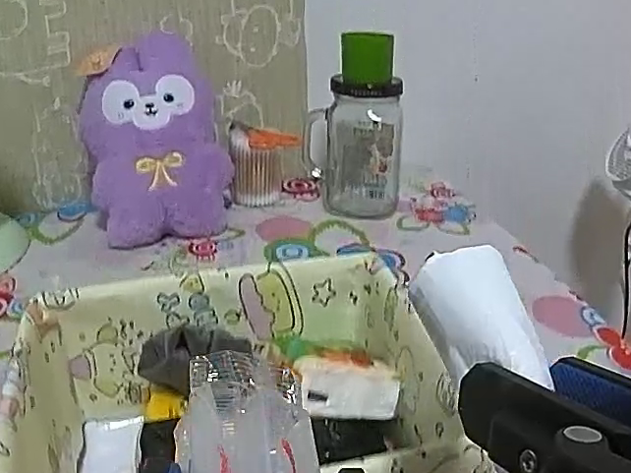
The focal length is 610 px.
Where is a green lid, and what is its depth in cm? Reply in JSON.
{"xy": [367, 58], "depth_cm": 52.4}
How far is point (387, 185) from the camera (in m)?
0.59
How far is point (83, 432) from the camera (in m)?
0.34
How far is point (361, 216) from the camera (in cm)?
60.4
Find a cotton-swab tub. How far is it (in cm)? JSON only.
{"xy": [259, 167], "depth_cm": 61.7}
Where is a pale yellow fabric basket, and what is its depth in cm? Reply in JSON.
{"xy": [38, 384], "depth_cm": 27.9}
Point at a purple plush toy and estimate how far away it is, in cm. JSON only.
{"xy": [151, 143], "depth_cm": 54.5}
